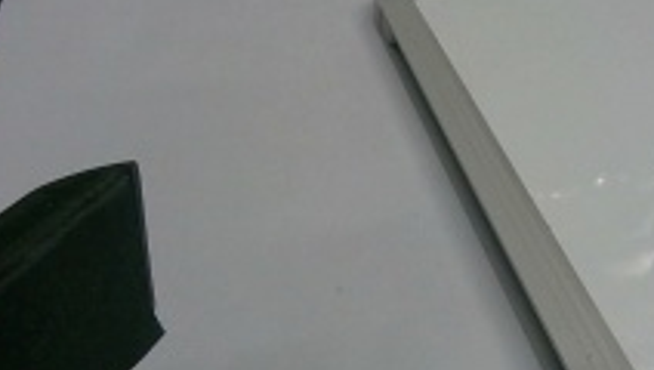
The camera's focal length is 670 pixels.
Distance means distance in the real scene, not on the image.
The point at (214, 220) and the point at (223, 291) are 30 millimeters apart.
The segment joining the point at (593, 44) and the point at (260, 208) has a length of 157 millimeters.
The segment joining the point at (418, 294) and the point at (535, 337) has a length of 36 millimeters.
